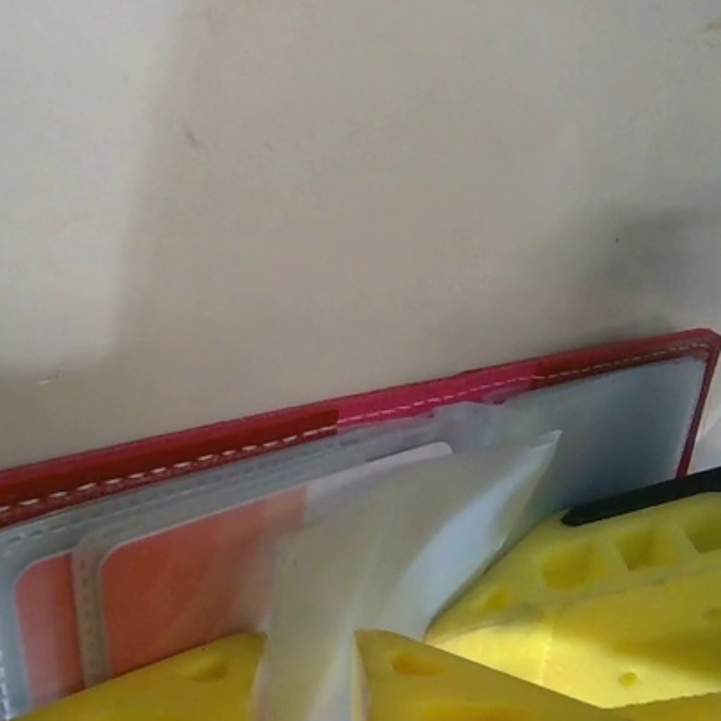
I want a half-size crop that excludes the orange credit card near x=199, y=581. Which half do I discard, right or left?
=> left
Does a rightward nudge carry the orange credit card near x=199, y=581 away from the centre or toward the centre of the image?
=> toward the centre
